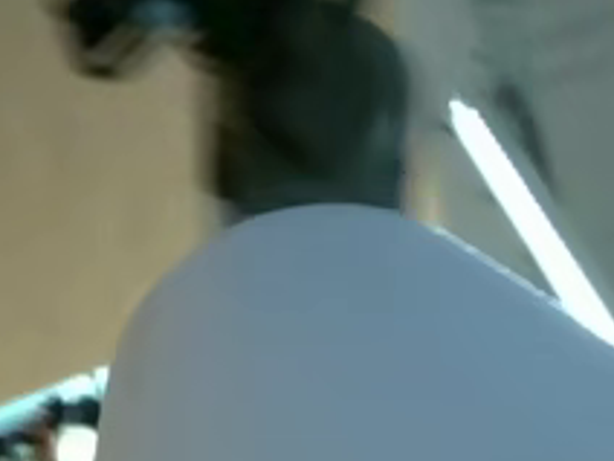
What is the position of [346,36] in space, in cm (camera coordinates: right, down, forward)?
(1.0, -5.7, 28.9)

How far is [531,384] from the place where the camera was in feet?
0.26

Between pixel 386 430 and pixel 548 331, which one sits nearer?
pixel 386 430

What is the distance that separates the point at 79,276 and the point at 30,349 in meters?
0.09

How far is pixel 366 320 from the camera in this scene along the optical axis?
0.303 feet

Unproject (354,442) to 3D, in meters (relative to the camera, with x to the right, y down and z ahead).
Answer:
(0.003, 0.016, 0.073)

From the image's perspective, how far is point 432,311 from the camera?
0.10m

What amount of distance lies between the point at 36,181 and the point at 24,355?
175 mm

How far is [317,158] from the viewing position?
0.29m

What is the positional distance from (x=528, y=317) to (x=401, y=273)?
1.3 cm

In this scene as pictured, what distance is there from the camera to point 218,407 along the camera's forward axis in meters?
0.09

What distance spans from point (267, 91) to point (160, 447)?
21.1 cm

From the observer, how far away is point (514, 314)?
9.6cm

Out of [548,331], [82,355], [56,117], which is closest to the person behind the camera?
[548,331]

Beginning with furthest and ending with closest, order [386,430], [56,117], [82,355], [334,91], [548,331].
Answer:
[82,355], [56,117], [334,91], [548,331], [386,430]

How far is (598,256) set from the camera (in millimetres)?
3722

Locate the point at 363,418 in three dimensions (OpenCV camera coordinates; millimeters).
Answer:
(4, 15, 76)

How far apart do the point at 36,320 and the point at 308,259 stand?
828 millimetres

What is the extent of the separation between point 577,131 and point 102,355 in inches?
115.48

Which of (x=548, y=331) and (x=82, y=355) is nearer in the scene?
(x=548, y=331)

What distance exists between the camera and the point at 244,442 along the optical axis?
0.253ft

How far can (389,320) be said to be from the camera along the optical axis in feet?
0.30

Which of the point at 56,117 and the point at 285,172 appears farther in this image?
the point at 56,117
